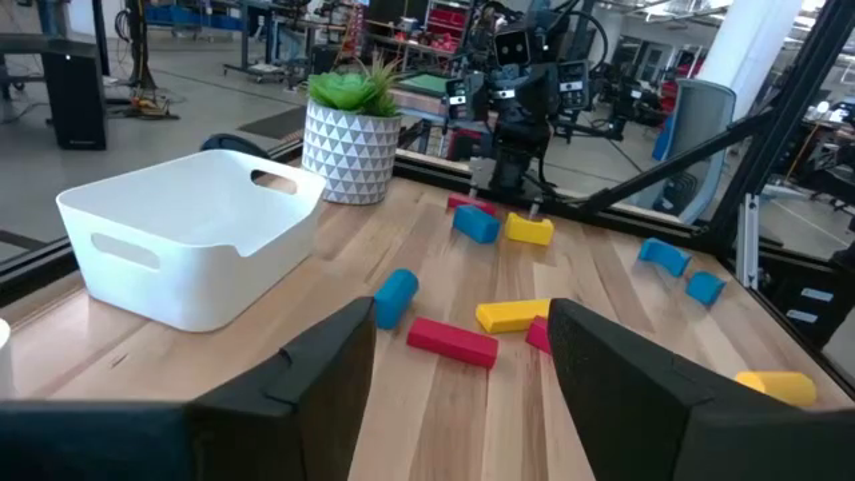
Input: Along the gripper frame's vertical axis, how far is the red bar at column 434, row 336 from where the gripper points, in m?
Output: 0.143m down
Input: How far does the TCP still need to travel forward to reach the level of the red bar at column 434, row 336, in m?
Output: 0.222m
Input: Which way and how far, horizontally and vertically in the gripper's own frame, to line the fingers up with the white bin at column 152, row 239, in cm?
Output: 20.3cm to the left; 4.3cm down
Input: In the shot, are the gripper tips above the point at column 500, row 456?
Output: yes
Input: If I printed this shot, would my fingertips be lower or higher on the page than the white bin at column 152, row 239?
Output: lower
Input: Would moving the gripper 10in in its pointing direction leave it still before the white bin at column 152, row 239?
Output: no
